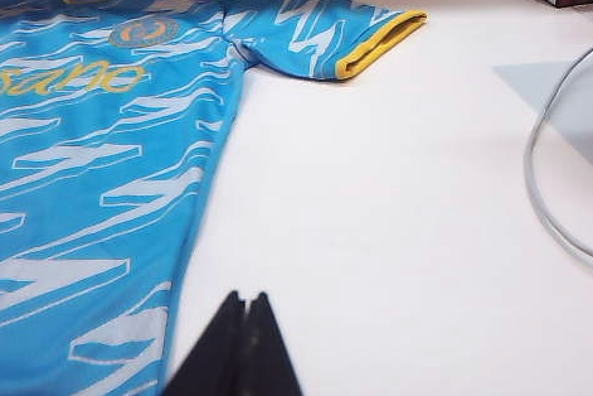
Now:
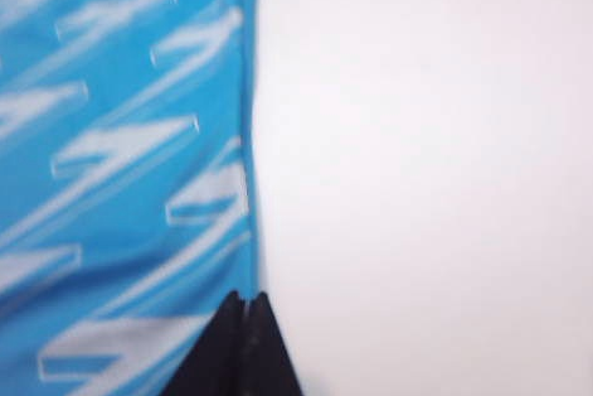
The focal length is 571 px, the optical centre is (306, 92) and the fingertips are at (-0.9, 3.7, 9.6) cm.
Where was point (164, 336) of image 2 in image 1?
out of view
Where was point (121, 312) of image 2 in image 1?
out of view
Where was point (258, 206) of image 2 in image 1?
[171, 353]
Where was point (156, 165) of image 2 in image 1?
[72, 298]
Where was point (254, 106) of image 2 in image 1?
[192, 257]
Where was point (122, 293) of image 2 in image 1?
out of view
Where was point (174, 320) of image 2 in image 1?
out of view
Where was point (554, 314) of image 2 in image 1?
out of view
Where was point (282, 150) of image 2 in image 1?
[211, 302]
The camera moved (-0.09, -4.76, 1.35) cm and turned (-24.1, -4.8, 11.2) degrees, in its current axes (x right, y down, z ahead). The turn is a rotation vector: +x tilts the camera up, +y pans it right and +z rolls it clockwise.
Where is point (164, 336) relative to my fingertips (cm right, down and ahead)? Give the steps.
Match in image 1: out of view, so can't triangulate
Estimated depth ≈ 26.4 cm
Right of the camera = (x - centre x) · depth / focal length = (164 - 306) · 26.4 / 571 = -6.6 cm
Down from the camera = (y - centre y) · depth / focal length = (336 - 92) · 26.4 / 571 = 11.3 cm
Offset = (right, down, depth) - fingertips = (-6.6, 11.3, 26.4) - (-0.9, 3.7, 9.6) = (-5.7, 7.6, 16.8) cm
Between the fingers? no
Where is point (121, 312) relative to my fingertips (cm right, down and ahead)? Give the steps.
Match in image 1: out of view, so can't triangulate
Estimated depth ≈ 27.6 cm
Right of the camera = (x - centre x) · depth / focal length = (121 - 306) · 27.6 / 571 = -8.9 cm
Down from the camera = (y - centre y) · depth / focal length = (312 - 92) · 27.6 / 571 = 10.6 cm
Offset = (right, down, depth) - fingertips = (-8.9, 10.6, 27.6) - (-0.9, 3.7, 9.6) = (-8.0, 6.9, 18.0) cm
Between the fingers? no
